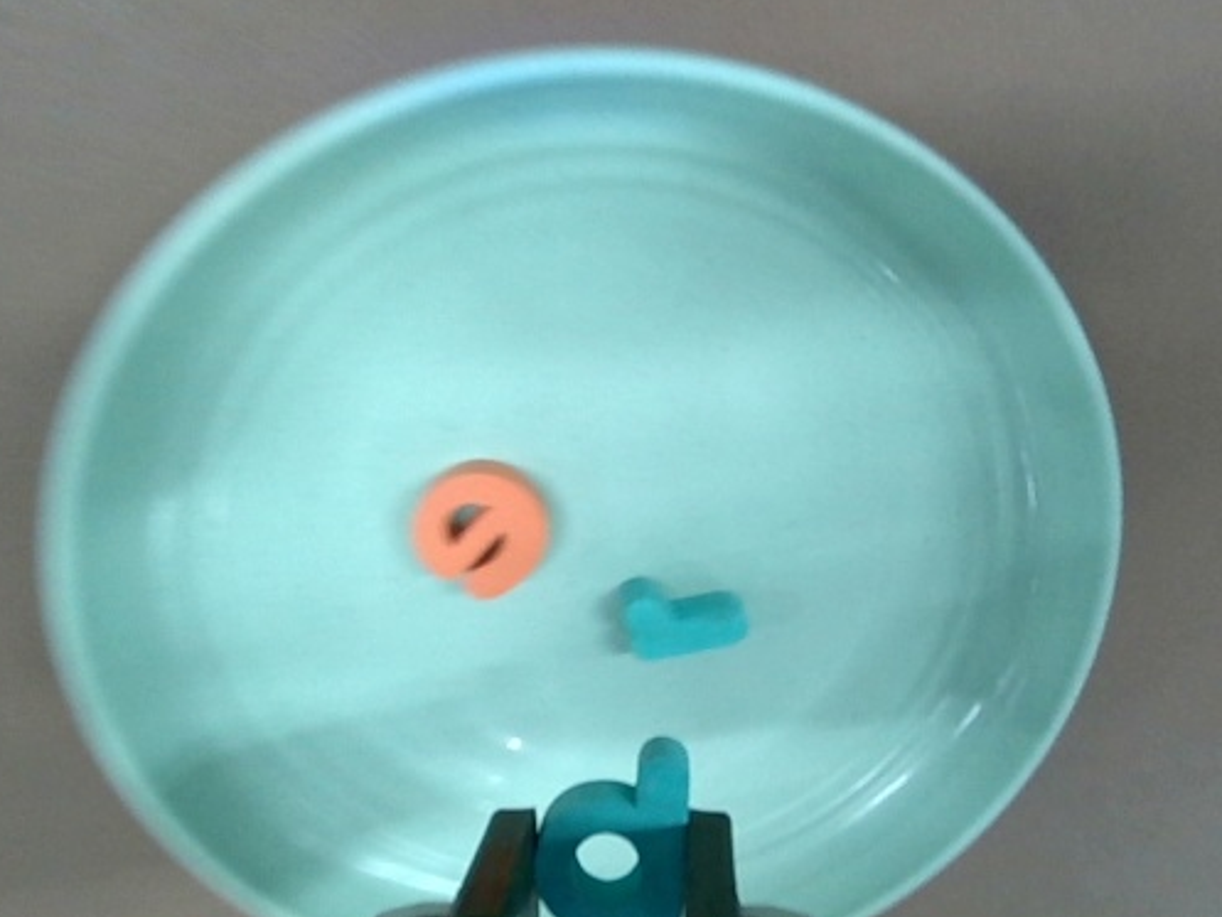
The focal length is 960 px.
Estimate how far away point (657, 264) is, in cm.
17.5
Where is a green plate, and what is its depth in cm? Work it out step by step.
Pixel: (256, 276)
Edge pixels: (44, 516), (1120, 479)
Size in the image = sqrt((1120 - 44)**2 + (516 - 479)**2) = 1077 px
Actual size ~ 19.1 cm
Depth = focal length * actual size / size in the image = 960 * 19.1 / 1077 = 17.0 cm
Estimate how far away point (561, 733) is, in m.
0.21
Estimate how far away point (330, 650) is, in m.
0.20
